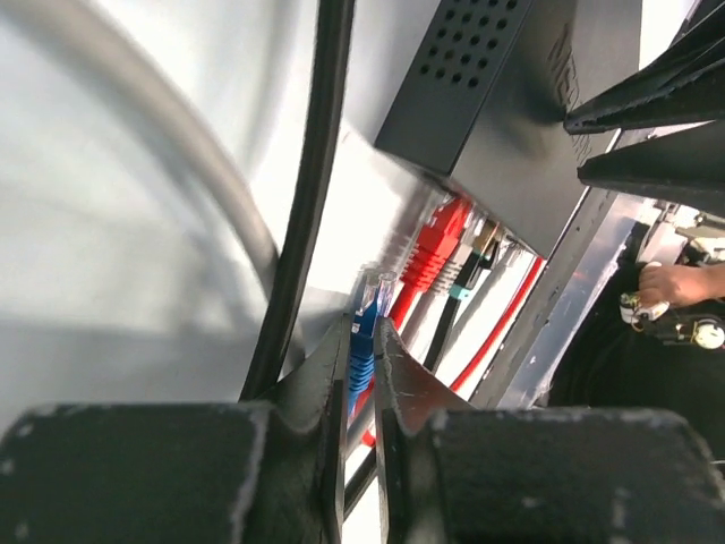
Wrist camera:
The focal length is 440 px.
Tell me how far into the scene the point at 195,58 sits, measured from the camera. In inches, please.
3.0in.
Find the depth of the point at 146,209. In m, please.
Its depth is about 0.080m.
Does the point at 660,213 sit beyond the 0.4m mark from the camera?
Yes
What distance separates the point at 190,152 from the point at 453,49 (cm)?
Estimated: 7.5cm.
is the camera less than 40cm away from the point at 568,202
Yes
